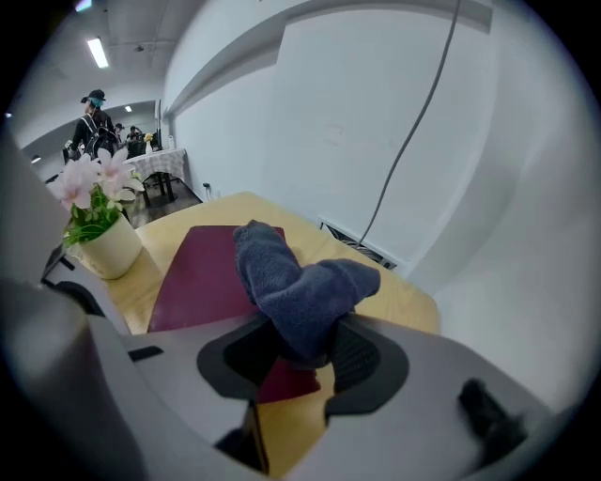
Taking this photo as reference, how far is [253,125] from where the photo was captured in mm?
543

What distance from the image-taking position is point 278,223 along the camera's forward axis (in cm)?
33.7

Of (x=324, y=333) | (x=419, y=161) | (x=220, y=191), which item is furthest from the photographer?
(x=220, y=191)

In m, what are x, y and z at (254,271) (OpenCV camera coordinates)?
(-0.032, 0.022, 0.091)

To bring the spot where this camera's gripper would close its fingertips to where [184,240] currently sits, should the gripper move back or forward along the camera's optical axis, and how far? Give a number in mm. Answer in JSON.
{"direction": "forward", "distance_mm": 67}

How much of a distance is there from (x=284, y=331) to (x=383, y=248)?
0.422 metres

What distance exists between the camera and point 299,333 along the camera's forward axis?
0.242 feet

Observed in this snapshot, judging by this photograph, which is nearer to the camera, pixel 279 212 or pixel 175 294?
pixel 175 294

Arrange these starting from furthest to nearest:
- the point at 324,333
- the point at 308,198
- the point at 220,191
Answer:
the point at 220,191 > the point at 308,198 > the point at 324,333

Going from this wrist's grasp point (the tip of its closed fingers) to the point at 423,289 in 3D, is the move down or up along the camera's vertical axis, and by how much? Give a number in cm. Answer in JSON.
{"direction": "down", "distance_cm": 8.1}

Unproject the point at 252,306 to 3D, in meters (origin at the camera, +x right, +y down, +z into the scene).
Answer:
(-0.051, 0.068, 0.130)

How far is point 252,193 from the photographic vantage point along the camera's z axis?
44.3 centimetres

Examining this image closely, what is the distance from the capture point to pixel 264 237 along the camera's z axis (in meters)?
0.104

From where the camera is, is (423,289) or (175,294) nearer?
(175,294)

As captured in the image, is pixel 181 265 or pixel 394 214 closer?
pixel 181 265

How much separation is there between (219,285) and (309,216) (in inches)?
17.41

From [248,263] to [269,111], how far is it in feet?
2.112

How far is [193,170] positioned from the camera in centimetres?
148.5

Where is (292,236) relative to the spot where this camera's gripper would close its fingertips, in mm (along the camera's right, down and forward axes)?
(-15, -59, 201)

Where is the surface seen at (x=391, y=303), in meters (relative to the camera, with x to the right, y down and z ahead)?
(0.156, 0.115, 0.214)

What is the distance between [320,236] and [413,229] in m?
0.258

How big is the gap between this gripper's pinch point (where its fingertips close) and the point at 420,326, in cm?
24.9

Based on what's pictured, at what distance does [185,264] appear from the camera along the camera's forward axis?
5.72 inches

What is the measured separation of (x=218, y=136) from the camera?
816mm

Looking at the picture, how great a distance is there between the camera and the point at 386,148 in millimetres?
294

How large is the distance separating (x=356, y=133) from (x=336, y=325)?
0.436m

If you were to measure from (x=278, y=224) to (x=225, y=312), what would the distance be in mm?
237
